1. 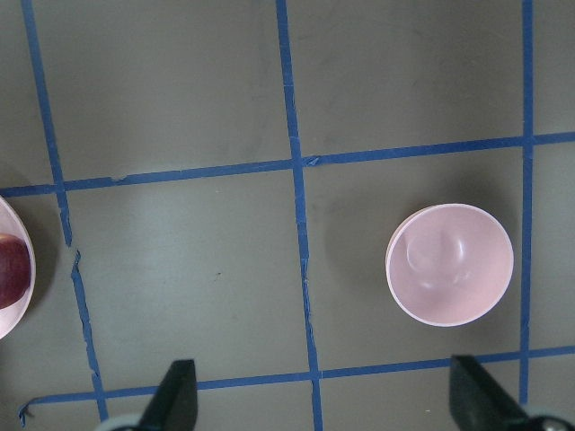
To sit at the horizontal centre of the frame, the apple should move right.
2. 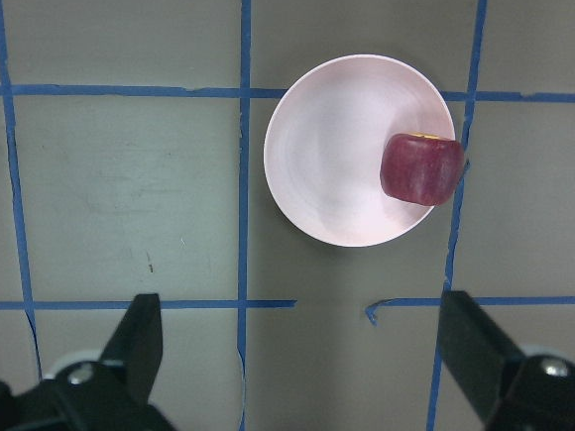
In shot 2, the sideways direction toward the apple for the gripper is right.
